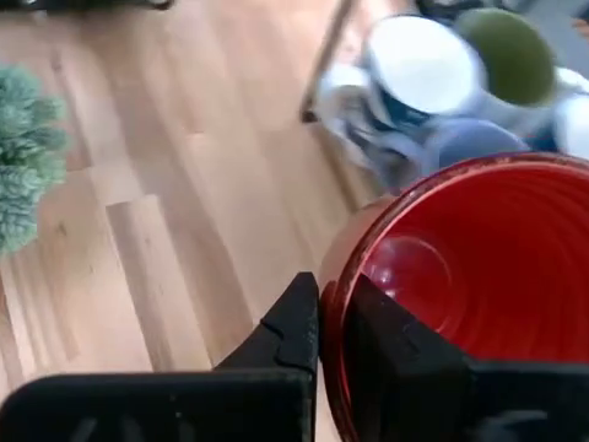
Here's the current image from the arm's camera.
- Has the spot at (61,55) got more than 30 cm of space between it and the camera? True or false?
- true
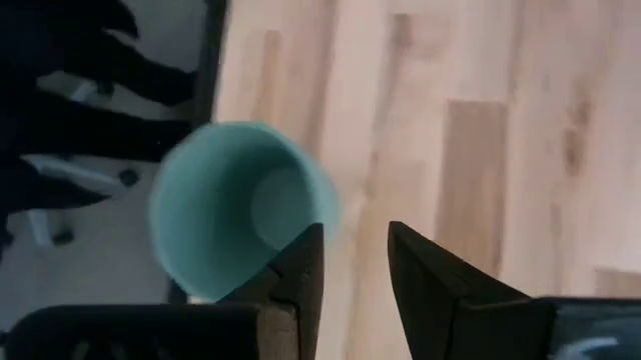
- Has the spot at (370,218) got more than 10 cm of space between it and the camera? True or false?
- true
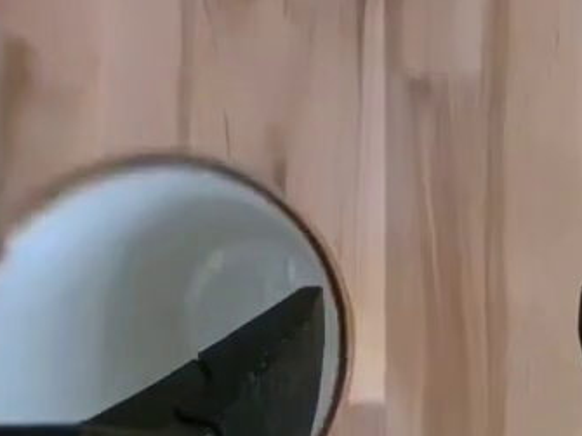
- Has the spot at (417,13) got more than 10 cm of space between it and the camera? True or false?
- true
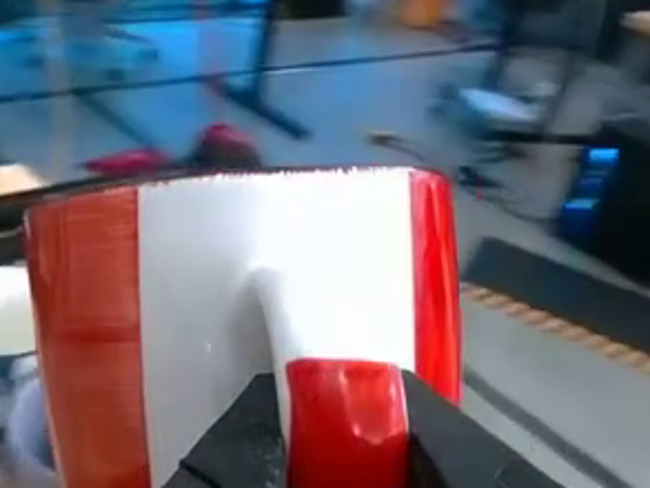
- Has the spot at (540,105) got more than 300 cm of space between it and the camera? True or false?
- true
